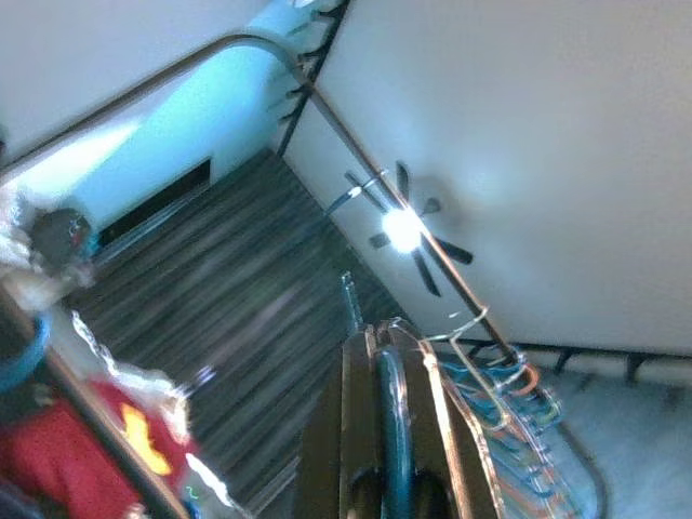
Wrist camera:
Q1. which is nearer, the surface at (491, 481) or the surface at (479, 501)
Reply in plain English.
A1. Pretty sure it's the surface at (479, 501).

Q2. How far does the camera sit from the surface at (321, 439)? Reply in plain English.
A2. 77 mm.

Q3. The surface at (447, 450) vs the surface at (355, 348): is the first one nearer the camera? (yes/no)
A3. yes

